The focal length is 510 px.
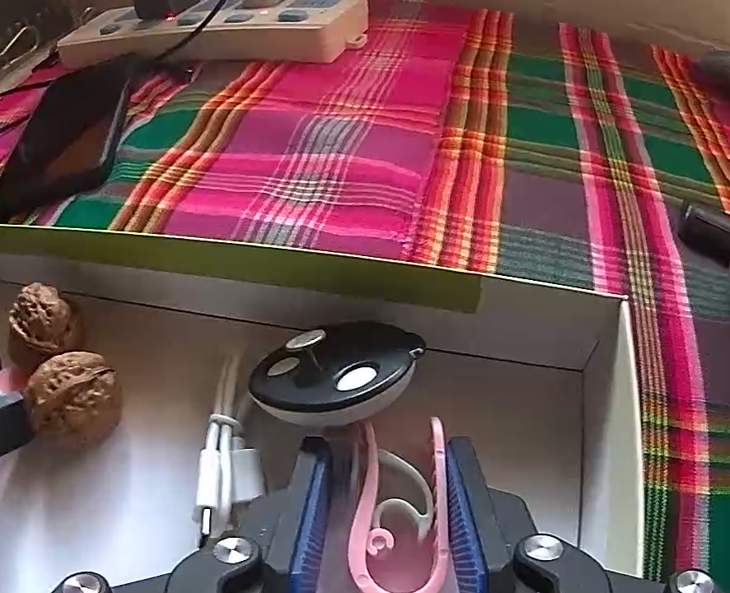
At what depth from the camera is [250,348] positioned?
0.498ft

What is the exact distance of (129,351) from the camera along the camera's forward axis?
15.4 centimetres

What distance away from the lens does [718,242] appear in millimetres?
172

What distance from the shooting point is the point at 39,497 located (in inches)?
4.82

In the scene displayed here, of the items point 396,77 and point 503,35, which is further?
point 503,35

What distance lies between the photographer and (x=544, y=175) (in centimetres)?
20.9

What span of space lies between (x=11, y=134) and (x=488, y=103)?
0.314m

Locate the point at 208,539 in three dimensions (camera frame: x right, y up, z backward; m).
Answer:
(-0.040, -0.060, -0.111)

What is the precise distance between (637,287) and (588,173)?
0.225 ft

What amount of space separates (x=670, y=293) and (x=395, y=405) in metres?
0.112

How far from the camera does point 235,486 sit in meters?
0.117

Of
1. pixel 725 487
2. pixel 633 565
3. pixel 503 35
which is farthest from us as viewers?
pixel 503 35

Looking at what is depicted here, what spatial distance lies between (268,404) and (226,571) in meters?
0.051

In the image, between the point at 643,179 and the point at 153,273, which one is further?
the point at 643,179

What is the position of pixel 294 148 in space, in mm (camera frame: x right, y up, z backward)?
(-32, 68, -224)

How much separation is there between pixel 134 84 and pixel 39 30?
0.899 ft

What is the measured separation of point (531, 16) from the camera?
0.353 meters

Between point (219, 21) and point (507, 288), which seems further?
point (219, 21)

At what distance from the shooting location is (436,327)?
139mm

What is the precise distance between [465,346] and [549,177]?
10.7cm

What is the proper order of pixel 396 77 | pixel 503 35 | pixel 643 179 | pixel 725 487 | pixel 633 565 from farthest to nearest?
pixel 503 35 > pixel 396 77 > pixel 643 179 > pixel 725 487 > pixel 633 565

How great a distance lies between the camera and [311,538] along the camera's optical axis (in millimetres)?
85

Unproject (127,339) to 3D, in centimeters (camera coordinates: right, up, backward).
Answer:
(-8.0, -1.4, -15.7)
